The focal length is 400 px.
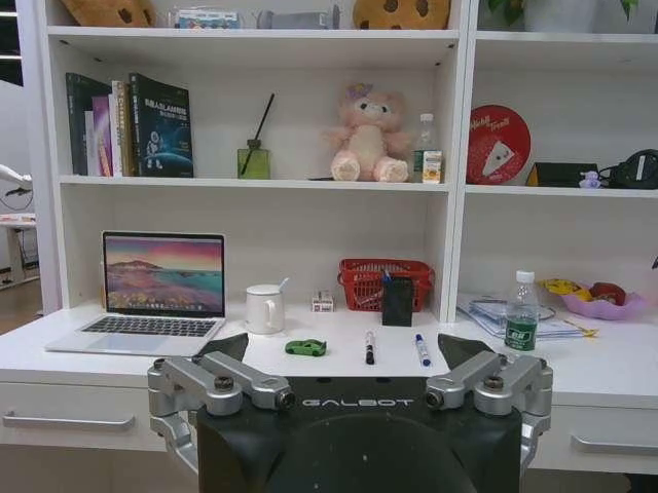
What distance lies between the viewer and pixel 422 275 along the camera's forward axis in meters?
1.054

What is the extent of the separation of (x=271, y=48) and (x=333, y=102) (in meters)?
0.240

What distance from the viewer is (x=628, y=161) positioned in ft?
3.304

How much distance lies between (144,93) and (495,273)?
1.108 m

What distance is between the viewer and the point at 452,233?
0.974m

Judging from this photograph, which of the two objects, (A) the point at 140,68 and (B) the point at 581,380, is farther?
(A) the point at 140,68

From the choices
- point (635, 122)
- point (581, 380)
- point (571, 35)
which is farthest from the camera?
point (635, 122)

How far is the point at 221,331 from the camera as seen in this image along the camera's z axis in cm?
92.0

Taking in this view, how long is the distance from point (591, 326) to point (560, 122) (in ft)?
1.885

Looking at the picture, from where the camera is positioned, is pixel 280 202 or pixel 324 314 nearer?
pixel 324 314

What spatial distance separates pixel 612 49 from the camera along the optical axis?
3.096 feet

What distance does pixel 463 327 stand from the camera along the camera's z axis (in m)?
0.980

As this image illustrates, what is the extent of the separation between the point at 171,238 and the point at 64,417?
1.363ft

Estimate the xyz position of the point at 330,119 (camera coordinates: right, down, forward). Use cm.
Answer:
(1.8, -37.9, 116.8)

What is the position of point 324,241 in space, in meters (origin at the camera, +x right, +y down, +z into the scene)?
(0.000, -0.025, 1.229)

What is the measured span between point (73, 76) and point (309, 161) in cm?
64.2

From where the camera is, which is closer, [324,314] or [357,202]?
[324,314]

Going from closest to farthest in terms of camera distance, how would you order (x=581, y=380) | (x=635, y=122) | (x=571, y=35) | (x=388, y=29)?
(x=581, y=380) → (x=571, y=35) → (x=388, y=29) → (x=635, y=122)

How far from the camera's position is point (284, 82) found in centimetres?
115.6

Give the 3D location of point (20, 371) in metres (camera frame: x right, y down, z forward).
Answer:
(-0.537, 0.214, 0.704)

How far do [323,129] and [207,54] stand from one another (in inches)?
14.14

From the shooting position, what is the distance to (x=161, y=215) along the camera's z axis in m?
1.240

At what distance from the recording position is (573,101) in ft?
3.716
